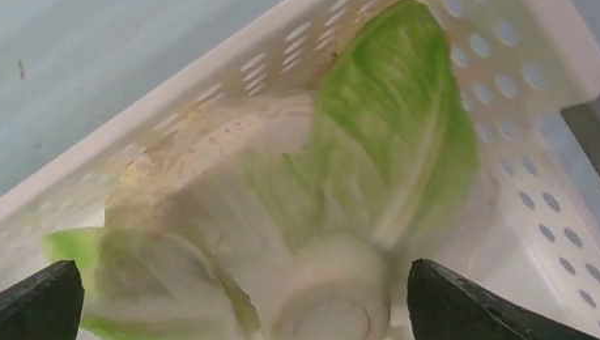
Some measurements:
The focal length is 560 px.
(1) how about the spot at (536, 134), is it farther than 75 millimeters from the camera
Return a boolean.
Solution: true
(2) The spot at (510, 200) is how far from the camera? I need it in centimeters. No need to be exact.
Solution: around 23 centimeters
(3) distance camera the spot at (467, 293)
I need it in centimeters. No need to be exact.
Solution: around 12 centimeters
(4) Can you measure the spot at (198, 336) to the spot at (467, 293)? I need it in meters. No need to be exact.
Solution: around 0.07 meters
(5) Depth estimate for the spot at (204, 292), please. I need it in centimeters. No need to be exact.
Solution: around 15 centimeters
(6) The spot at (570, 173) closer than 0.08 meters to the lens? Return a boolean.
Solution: false
